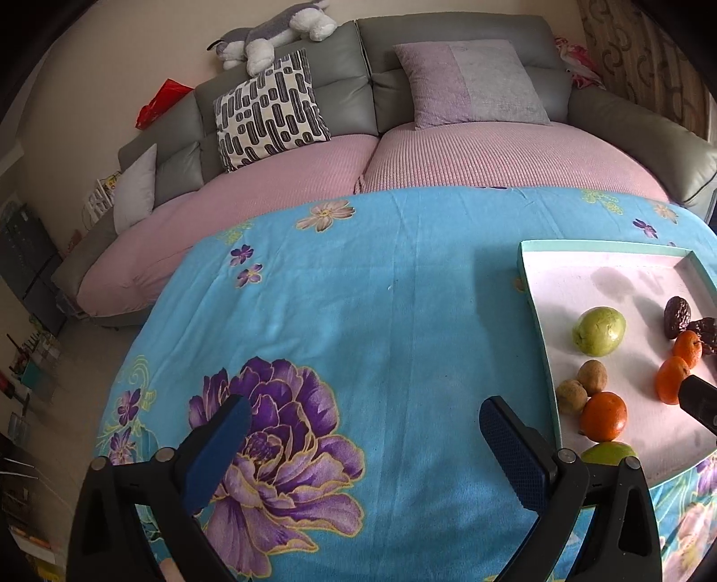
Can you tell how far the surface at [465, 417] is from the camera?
approximately 17.1cm
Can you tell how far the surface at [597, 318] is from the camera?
approximately 14.6cm
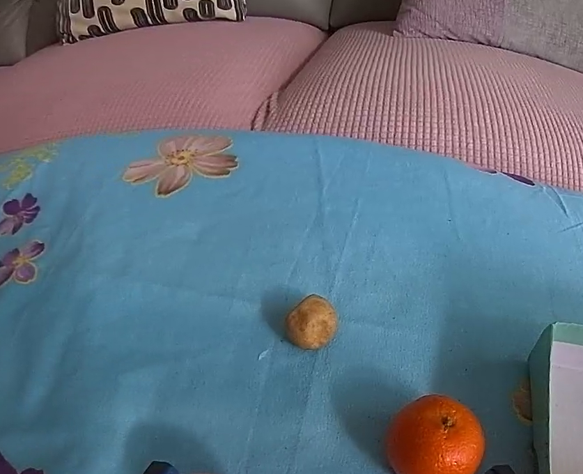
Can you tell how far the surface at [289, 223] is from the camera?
approximately 26.3cm
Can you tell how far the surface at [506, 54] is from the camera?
approximately 56.3cm
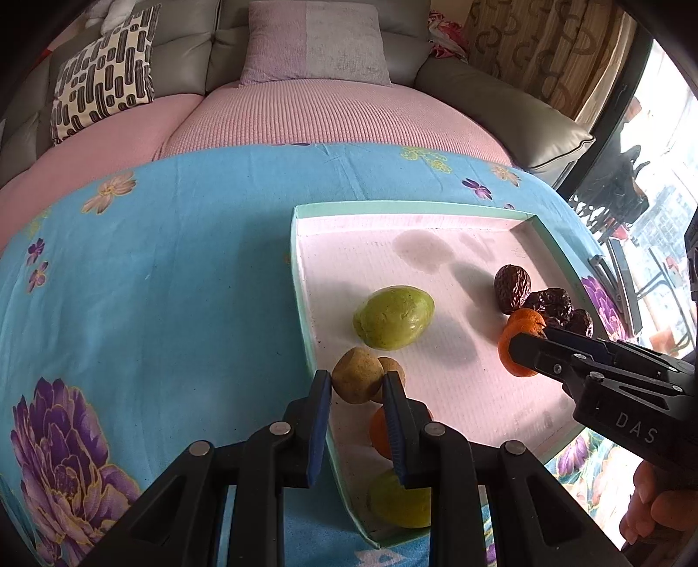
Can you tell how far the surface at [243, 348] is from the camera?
approximately 16.0cm
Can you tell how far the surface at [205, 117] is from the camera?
approximately 34.3cm
